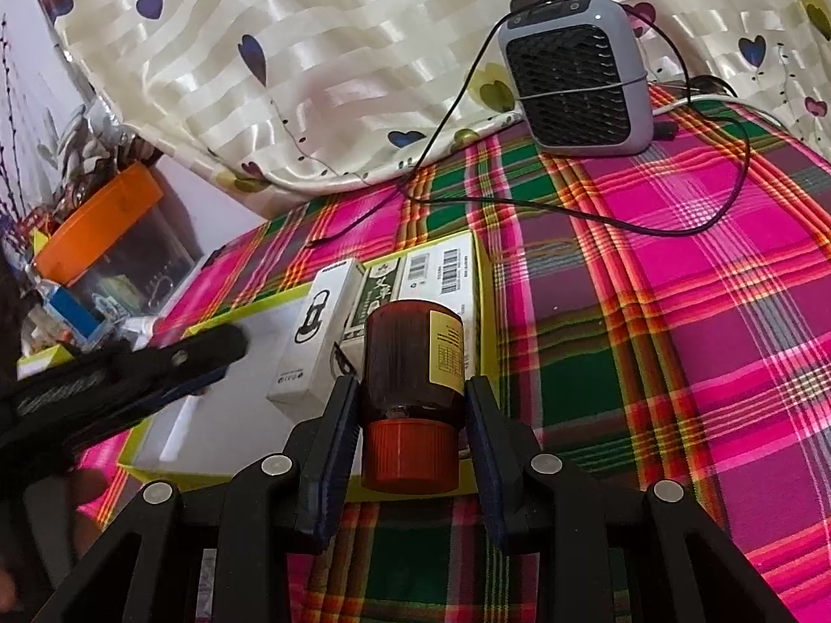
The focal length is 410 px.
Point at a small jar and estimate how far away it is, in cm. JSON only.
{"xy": [413, 413], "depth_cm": 10.4}
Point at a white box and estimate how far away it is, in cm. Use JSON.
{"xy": [308, 371], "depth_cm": 19.0}
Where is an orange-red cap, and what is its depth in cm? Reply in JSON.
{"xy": [410, 455], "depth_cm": 9.9}
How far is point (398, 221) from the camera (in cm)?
38.0
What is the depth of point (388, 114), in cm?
43.4
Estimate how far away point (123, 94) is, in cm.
39.7
